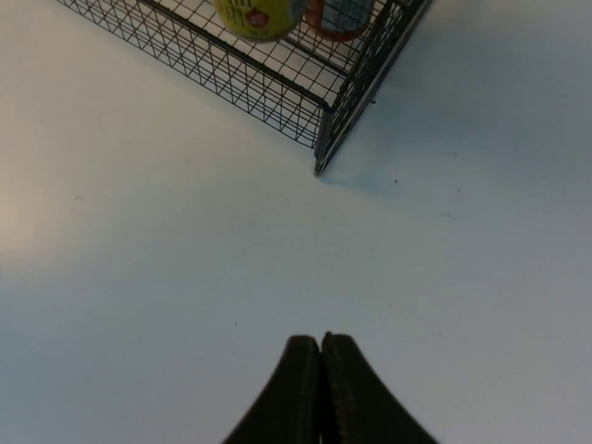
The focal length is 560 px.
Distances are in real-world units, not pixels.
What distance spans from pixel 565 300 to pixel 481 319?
0.224ft

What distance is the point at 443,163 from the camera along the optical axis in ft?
1.478

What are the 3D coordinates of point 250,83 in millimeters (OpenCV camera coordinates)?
(-37, -112, 457)

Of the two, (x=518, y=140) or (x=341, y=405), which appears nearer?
(x=341, y=405)

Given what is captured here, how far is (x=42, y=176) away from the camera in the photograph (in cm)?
42.2

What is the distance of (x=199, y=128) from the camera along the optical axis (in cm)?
44.3

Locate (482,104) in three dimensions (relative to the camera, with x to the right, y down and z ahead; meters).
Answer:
(0.155, -0.098, 0.468)

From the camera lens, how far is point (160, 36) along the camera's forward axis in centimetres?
46.3

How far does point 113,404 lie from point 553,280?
33.5 centimetres

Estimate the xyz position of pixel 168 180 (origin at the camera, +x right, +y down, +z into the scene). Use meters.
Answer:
(-0.098, -0.031, 0.429)

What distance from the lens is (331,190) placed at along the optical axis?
437 millimetres

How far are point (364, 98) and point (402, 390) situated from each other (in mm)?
227

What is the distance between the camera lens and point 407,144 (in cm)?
45.3

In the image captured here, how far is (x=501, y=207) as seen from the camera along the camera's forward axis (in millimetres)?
444

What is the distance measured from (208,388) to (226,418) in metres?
0.023

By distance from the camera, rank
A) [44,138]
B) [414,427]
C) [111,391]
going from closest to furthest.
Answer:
[414,427] < [111,391] < [44,138]

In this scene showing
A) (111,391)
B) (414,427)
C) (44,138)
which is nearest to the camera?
(414,427)

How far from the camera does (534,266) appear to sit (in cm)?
43.2

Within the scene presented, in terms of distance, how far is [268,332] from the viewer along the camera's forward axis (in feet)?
1.321

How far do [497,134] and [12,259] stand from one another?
0.386 meters

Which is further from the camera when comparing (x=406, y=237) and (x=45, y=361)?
(x=406, y=237)

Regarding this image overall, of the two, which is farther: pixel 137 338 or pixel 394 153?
pixel 394 153

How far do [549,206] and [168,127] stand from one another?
1.012 feet
